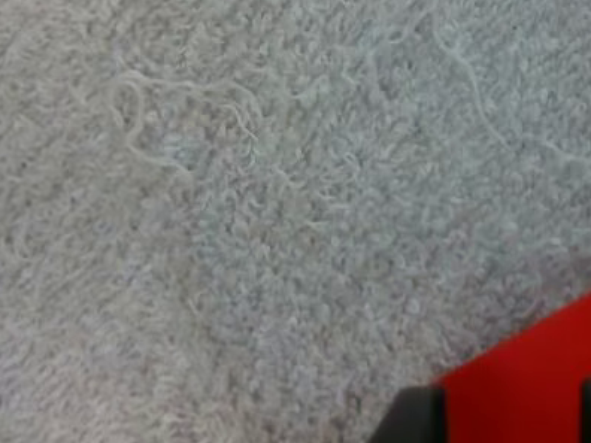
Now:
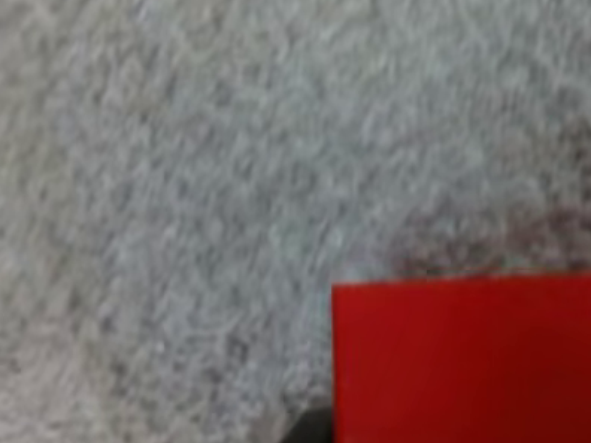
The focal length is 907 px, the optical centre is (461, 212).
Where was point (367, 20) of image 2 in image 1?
[414, 137]
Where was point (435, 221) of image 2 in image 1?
[486, 281]
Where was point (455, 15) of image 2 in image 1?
[478, 124]
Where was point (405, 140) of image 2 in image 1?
[454, 223]
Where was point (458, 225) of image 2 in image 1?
[505, 282]
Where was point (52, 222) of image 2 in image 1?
[208, 326]
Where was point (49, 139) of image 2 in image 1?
[198, 264]
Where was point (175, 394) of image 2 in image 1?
[312, 442]
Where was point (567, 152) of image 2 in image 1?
[579, 212]
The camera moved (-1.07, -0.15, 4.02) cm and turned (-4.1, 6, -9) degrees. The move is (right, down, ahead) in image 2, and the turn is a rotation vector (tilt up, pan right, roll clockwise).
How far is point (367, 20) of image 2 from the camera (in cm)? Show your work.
In image 1: (414, 137)
Lens distortion: small
Without the rotation = (414, 137) rotated by (4.1, -6, 9) degrees = (335, 56)
Shift in y = 56 − 20 = 36 px
Pixels from centre = 56 − 212 = -156 px
Depth = (focal length × move down − pixels from centre × move ahead) ÷ shift = (907 × (-0.15) − (-156) × 4.02) ÷ 36 = (-136.05 − (-627.12)) ÷ 36 = 491.07 ÷ 36 = 13.6 cm
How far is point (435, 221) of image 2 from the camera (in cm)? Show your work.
In image 1: (486, 281)
Lens distortion: small
Without the rotation = (486, 281) rotated by (4.1, -6, 9) degrees = (385, 212)
Shift in x = 385 − 435 = -50 px
Pixels from centre = 385 − 461 = -76 px
Depth = (focal length × move right − pixels from centre × move ahead) ÷ shift = (907 × (-1.07) − (-76) × 4.02) ÷ (-50) = (-970.49 − (-305.52)) ÷ (-50) = -664.97 ÷ (-50) = 13.3 cm
